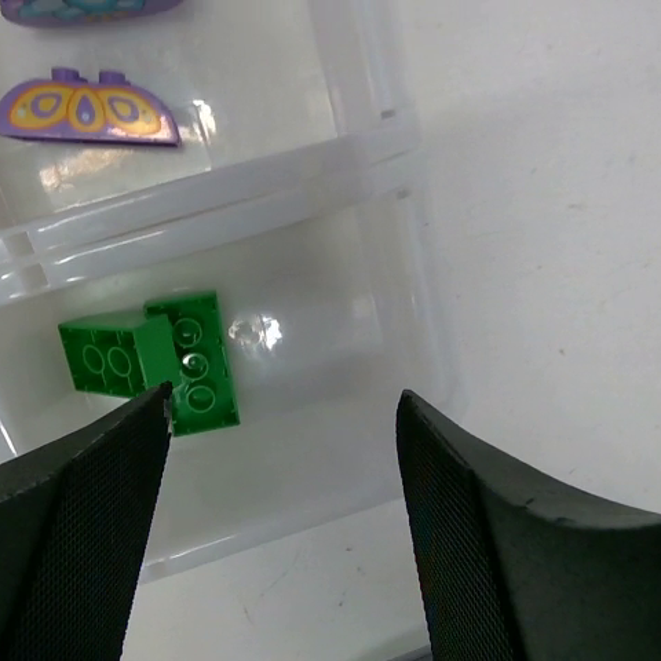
Operator: I'd like to know the width of the purple lego at [70, 109]. (Unit: m) Leave out the unit.
Robot: 0.019
Operator: Please estimate the real-world length of the purple lego at [70, 109], taking its longest visible dimension. (Unit: m) Leave out the unit.
Robot: 0.056
